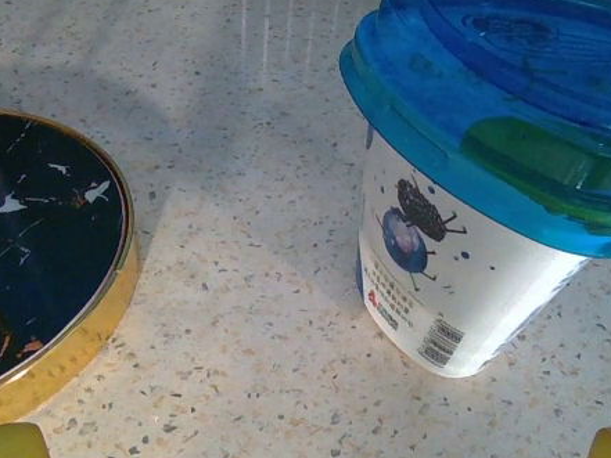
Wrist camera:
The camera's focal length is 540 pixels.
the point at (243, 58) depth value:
33.2 cm
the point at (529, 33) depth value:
15.5 cm
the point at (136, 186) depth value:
24.5 cm
